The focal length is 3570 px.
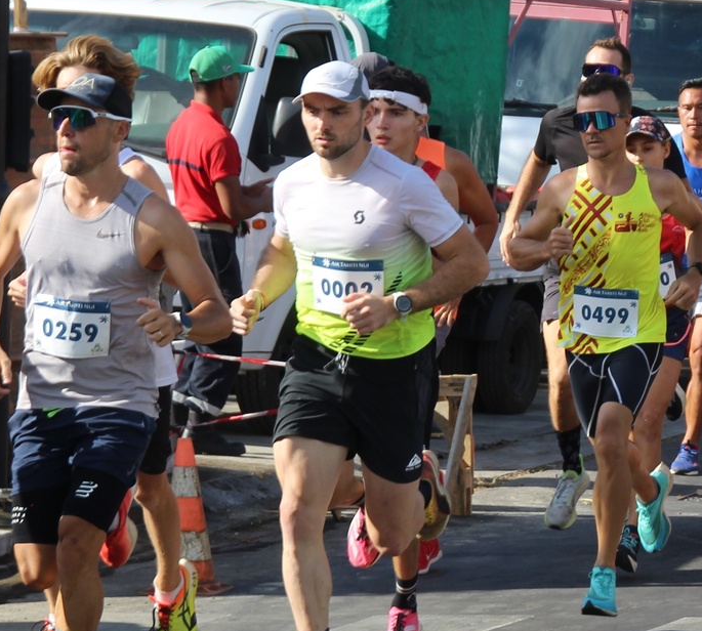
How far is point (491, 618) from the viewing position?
13.6m

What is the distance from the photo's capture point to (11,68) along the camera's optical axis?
53.0 feet

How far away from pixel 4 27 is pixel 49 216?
5.16 meters

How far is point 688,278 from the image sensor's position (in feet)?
48.3

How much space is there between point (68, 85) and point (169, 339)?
1551 millimetres

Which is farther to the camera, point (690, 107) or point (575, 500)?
point (690, 107)

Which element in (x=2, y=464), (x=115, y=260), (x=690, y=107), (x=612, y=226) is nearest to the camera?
(x=115, y=260)

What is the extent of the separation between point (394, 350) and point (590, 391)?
8.61 feet

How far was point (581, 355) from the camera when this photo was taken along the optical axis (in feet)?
46.7

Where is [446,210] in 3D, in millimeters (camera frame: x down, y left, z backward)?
(-340, -308, -11554)

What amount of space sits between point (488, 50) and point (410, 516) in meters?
12.2

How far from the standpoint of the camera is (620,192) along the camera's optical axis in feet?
46.2

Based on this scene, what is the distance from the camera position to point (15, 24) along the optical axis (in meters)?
18.0

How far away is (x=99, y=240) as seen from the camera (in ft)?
35.6

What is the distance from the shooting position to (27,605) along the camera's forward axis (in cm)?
1405

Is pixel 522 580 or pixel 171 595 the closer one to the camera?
pixel 171 595

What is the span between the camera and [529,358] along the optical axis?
25094 millimetres

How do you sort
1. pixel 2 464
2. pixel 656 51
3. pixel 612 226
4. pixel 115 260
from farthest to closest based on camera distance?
pixel 656 51 > pixel 2 464 > pixel 612 226 > pixel 115 260

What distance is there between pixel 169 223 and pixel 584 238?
3469 millimetres

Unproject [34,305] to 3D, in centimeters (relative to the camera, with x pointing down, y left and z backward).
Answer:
(-3, 98, -1106)

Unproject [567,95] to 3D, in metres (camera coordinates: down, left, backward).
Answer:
(-1.67, -1.64, -27.10)

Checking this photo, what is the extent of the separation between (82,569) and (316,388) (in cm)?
130

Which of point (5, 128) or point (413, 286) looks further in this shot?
point (5, 128)
